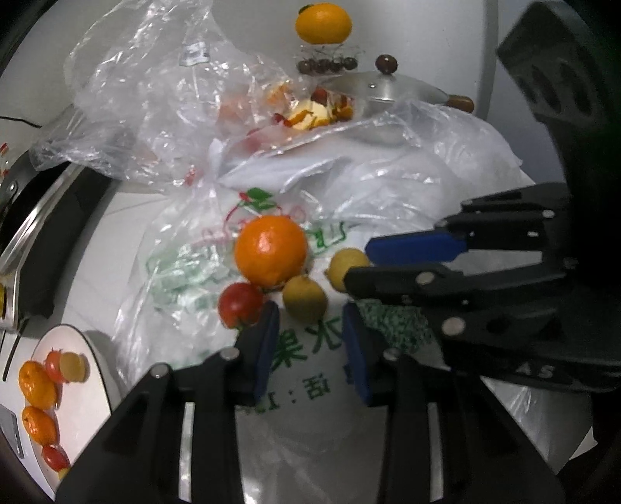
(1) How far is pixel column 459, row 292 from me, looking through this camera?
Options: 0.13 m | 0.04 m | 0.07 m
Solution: 0.07 m
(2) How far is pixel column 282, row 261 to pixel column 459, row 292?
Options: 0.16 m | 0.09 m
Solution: 0.09 m
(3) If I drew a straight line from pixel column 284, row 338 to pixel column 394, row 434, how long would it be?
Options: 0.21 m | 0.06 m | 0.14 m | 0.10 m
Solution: 0.10 m
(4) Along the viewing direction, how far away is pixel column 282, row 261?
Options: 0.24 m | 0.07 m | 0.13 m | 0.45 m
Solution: 0.13 m
